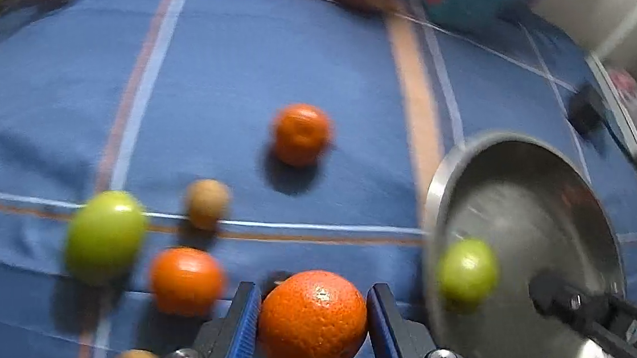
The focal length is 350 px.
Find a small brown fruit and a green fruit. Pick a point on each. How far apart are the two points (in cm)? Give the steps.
Small brown fruit: at (206, 201), depth ~ 17.6 cm
Green fruit: at (466, 271), depth ~ 18.0 cm
Offset in the image plane ~ 14.7 cm
Depth offset = 18.0 - 17.6 = 0.4 cm
Distance = sqrt(offset in the image plane**2 + depth offset**2) = sqrt(14.7**2 + 0.4**2) = 14.7 cm
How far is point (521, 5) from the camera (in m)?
0.36
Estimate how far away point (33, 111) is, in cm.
18.7
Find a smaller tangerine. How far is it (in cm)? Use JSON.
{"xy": [186, 280], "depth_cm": 14.8}
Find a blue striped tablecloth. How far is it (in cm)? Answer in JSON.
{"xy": [18, 95], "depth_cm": 18.7}
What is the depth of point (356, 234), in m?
0.21
